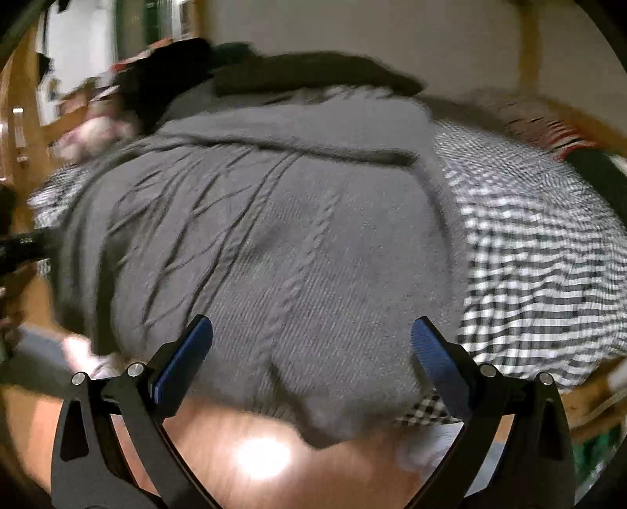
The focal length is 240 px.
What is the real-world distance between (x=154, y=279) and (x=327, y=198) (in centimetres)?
16.3

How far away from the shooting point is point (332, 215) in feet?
0.629

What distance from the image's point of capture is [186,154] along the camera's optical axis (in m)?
0.266

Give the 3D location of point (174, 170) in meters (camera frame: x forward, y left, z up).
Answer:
(0.233, 0.159, 0.097)

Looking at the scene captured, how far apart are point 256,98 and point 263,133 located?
317 mm

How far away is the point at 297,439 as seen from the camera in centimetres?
40.9

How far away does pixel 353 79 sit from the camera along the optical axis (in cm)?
48.2

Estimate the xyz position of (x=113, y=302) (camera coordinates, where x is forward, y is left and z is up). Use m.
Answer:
(0.178, 0.200, -0.049)

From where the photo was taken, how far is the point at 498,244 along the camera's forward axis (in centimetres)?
15.3

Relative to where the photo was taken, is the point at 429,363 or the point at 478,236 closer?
the point at 429,363

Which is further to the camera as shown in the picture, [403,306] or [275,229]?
[275,229]

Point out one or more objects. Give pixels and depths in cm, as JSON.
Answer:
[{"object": "sweater", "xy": [274, 219], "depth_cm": 19.0}]

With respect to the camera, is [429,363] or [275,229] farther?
[275,229]

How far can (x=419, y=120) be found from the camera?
29.4 centimetres

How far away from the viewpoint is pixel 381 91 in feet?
1.553

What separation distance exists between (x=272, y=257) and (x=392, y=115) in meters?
0.287

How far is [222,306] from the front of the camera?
0.549 ft

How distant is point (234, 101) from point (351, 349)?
1.996 feet
